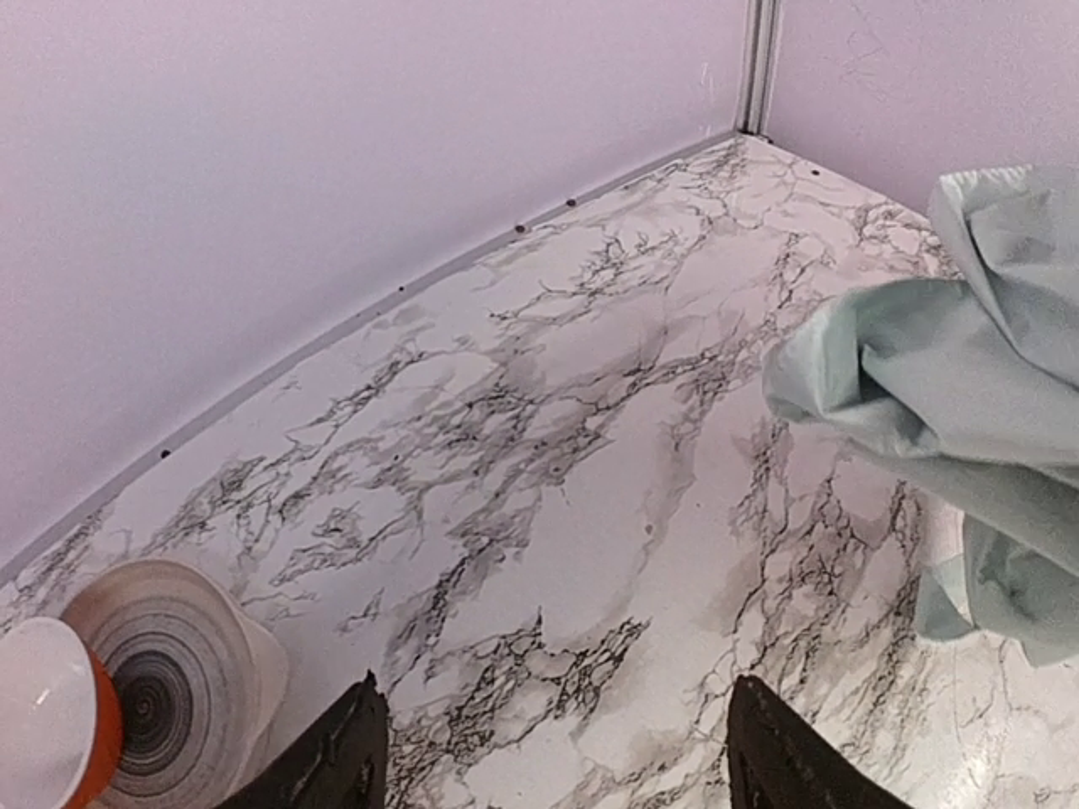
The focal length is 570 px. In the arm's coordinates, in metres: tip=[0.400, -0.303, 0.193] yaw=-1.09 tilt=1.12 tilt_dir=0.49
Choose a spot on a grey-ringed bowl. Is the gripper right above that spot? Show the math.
Grey-ringed bowl: pixel (169, 675)
Going straight down, the gripper lands at: (572, 775)
Gap right in the image ~ -0.232 m
Gap up in the image ~ 0.032 m
Image right, in the arm's axes = (cos(yaw), sin(yaw)) = (cos(-1.09), sin(-1.09)) = (0.462, -0.887)
Image up, in the arm's axes = (-sin(yaw), cos(yaw)) = (0.887, 0.462)
Move = gap right * image right + gap up * image up = -0.232 * (0.462, -0.887) + 0.032 * (0.887, 0.462) = (-0.079, 0.221) m
Goal = tip + move = (0.400, -0.303) + (-0.079, 0.221) = (0.321, -0.082) m
Distance to move = sqrt((-0.079)**2 + 0.221**2) = 0.235 m
Lined up (within 0.02 m)? 0.235 >= 0.02, so no
